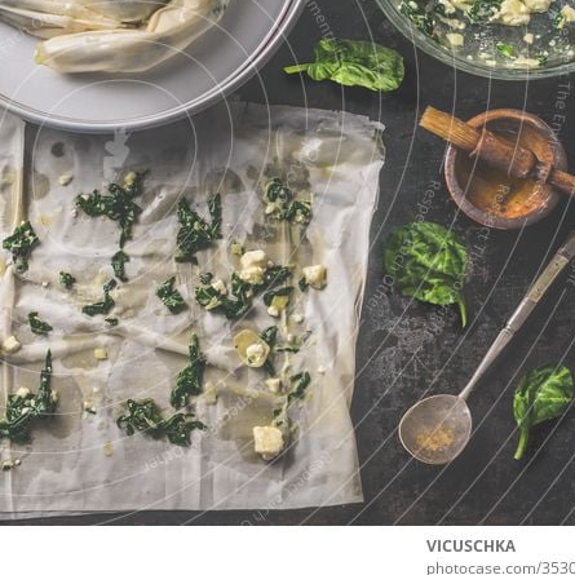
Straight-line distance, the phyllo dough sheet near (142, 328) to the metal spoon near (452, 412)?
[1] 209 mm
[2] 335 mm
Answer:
[1] 209 mm
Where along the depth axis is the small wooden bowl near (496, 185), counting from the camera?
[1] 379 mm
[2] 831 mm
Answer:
[2] 831 mm
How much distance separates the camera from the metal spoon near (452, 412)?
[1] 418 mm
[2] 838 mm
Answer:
[2] 838 mm
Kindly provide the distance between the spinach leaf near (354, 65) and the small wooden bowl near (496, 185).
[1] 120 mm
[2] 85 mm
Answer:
[1] 120 mm
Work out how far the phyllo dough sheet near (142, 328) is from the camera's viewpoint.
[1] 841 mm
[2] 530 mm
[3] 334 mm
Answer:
[1] 841 mm
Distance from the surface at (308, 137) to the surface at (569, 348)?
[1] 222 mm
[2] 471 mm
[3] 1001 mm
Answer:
[1] 222 mm
